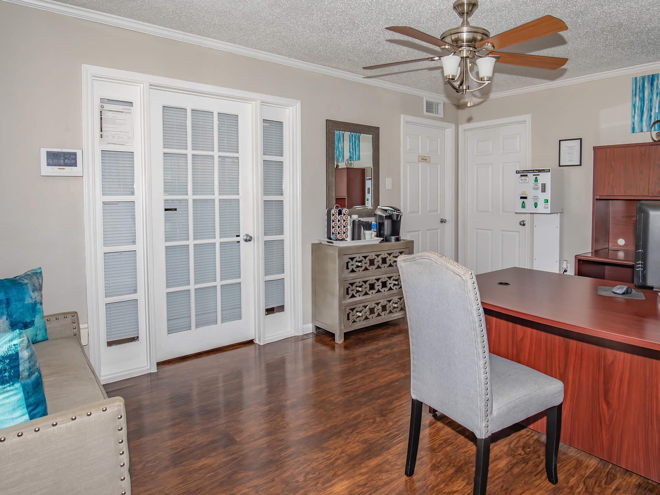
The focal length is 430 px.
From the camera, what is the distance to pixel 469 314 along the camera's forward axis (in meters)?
1.54

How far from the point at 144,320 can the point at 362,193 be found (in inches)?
90.3

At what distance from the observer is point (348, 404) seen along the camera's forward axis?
105 inches

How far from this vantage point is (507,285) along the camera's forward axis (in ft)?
7.66

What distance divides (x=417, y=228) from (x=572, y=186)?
1650 millimetres

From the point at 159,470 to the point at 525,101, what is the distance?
477cm

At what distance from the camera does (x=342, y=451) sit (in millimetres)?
2178

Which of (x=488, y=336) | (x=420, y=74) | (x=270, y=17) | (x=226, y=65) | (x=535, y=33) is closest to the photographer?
(x=535, y=33)

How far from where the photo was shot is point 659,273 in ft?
6.07

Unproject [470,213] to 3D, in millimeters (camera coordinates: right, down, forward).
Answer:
(1754, -423, 5339)

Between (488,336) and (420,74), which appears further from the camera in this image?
(420,74)

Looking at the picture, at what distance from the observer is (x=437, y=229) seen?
17.0ft

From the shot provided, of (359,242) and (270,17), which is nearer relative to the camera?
(270,17)

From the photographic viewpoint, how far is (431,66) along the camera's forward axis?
3866 millimetres

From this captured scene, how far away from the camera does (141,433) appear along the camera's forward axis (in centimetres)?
237

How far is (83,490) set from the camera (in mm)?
1342

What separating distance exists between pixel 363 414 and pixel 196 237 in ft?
6.21

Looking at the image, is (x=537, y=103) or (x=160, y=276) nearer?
(x=160, y=276)

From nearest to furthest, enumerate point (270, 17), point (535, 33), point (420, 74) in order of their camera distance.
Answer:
1. point (535, 33)
2. point (270, 17)
3. point (420, 74)

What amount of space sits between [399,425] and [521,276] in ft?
3.72

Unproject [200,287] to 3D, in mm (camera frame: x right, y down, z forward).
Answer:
(-1035, 314, 3516)

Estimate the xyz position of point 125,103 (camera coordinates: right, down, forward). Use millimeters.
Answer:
(-1425, -1010, 3052)

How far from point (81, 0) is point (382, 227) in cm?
289
